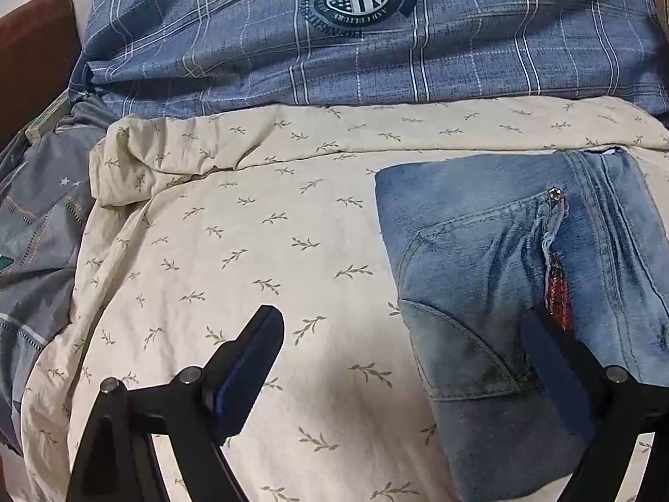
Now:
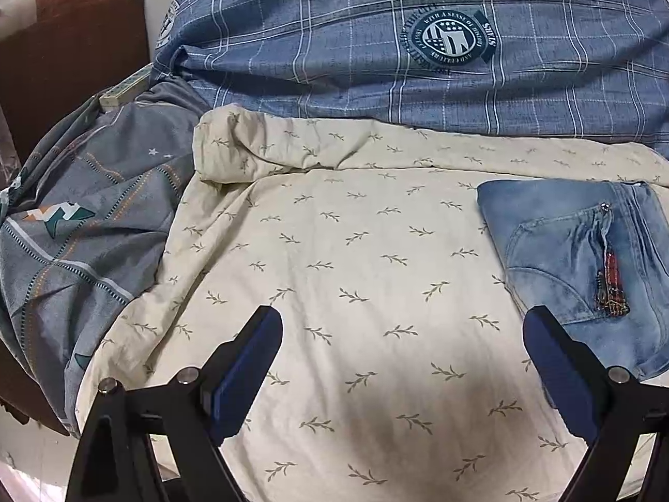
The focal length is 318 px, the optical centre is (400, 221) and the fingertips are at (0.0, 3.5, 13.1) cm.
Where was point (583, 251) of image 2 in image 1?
[510, 276]
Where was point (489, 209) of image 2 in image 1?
[382, 210]
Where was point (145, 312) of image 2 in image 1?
[55, 356]
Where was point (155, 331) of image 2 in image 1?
[63, 376]
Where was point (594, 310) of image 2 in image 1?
[519, 377]
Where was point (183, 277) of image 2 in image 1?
[83, 317]
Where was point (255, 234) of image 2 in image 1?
[145, 261]
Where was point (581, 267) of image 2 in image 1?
[505, 303]
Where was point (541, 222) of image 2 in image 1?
[449, 226]
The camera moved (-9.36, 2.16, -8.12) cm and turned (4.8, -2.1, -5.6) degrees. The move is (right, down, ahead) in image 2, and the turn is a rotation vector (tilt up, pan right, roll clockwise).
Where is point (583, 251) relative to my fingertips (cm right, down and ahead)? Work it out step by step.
Same point in image 1: (510, 276)
Lens distortion: too large to triangulate
Estimated depth ≈ 23.2 cm
Right of the camera ≈ 15.2 cm
Down from the camera ≈ 2.5 cm
From the fingertips = (right, down, depth) − fingertips = (15.2, 2.5, 23.2) − (0.0, 3.5, 13.1) = (15.2, -1.0, 10.1) cm
Would closing now pinch that exact spot? no
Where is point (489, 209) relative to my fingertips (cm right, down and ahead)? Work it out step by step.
Same point in image 1: (382, 210)
Lens distortion: small
Corrected for the turn = (382, 210) rotated by (-4.8, 2.1, 5.6) degrees = (394, 235)
Parallax in x = 394 − 489 = -95 px
Pixels from centre = 394 − 400 = -6 px
Depth = (focal length × move right − pixels from centre × move ahead) ÷ parallax = (318 × (-9.36) − (-6) × (-8.12)) ÷ (-95) = (-2976.48 − 48.72) ÷ (-95) = -3025.2 ÷ (-95) = 31.8 cm
Right of the camera ≈ 9.2 cm
Down from the camera ≈ -1.2 cm
From the fingertips = (right, down, depth) − fingertips = (9.2, -1.2, 31.8) − (0.0, 3.5, 13.1) = (9.2, -4.7, 18.7) cm
Would closing now pinch that exact spot? no
